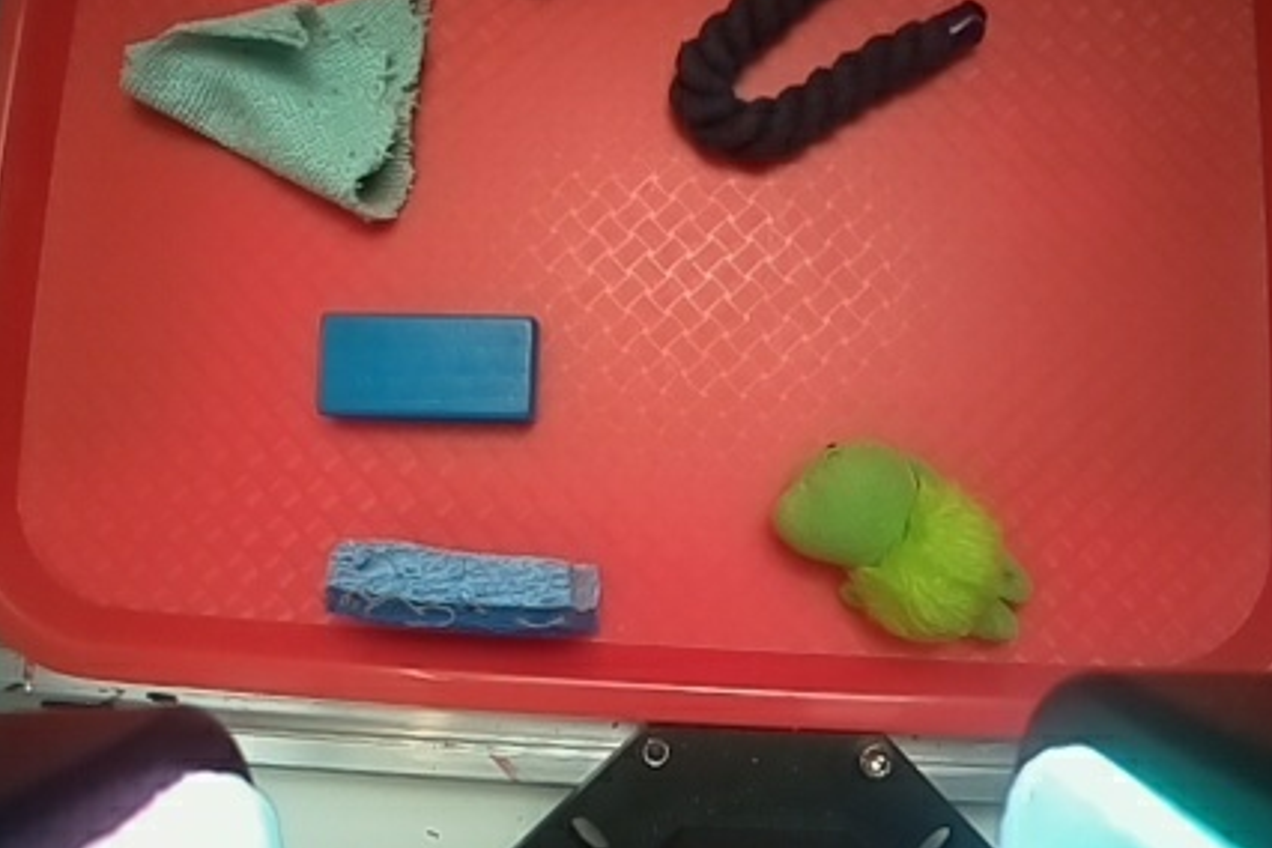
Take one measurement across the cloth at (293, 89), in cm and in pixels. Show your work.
Real size ≈ 9.0 cm
Opposite edges: (124, 71), (415, 102)
Size in the image = √((415 − 124)² + (102 − 71)²) = 293 px
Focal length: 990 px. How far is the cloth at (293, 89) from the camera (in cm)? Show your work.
Distance from the camera = focal length × real size / size in the image = 990 × 9.0 / 293 = 30.4 cm
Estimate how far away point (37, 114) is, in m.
0.300
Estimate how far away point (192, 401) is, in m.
0.294
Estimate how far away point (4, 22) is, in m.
0.297
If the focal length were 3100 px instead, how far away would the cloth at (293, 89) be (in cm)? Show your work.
Distance from the camera = focal length × real size / size in the image = 3100 × 9.0 / 293 = 95.2 cm
